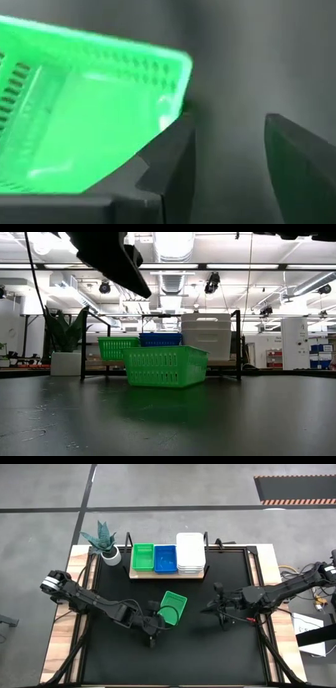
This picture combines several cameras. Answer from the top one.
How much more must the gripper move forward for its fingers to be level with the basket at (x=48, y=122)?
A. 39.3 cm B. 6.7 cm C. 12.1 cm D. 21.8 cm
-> C. 12.1 cm
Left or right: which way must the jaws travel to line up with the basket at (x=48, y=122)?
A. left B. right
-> A. left
